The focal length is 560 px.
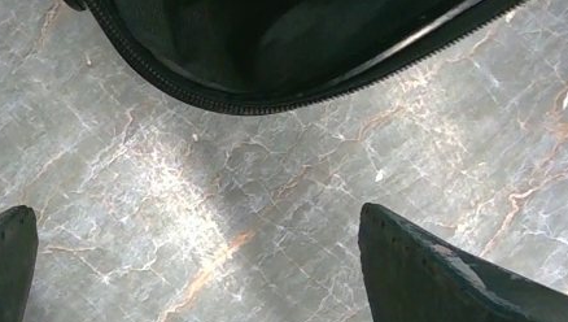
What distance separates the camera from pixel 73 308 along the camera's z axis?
1.057ft

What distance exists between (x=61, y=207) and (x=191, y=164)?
7.9 cm

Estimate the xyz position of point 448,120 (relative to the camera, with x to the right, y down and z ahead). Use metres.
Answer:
(0.090, -0.023, 0.329)

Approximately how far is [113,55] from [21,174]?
0.282ft

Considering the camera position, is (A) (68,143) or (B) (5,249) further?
(A) (68,143)

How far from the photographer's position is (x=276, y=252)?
13.10 inches

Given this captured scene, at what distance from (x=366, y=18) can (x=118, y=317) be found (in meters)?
0.226

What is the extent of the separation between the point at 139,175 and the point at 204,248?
5.7 centimetres

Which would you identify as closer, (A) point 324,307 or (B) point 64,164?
(B) point 64,164

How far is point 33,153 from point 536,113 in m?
0.283

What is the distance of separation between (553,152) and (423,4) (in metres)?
0.176

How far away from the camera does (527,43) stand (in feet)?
1.066

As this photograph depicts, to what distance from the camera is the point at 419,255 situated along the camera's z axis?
0.111 m

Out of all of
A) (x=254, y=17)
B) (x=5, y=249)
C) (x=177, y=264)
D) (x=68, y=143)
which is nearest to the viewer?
(x=5, y=249)

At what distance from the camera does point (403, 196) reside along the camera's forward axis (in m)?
0.336

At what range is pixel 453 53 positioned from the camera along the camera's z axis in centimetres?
32.0

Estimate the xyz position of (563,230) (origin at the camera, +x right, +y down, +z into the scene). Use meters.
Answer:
(0.162, 0.040, 0.356)

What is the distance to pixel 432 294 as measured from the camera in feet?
0.345

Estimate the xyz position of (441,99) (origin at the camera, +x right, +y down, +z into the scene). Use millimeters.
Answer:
(85, -34, 325)

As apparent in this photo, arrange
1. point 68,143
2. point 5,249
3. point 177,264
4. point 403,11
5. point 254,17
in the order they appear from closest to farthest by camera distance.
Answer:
point 5,249 < point 403,11 < point 254,17 < point 68,143 < point 177,264

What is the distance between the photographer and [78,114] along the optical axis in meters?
0.296

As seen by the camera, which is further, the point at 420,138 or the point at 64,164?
the point at 420,138

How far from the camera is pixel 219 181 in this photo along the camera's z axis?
12.50 inches
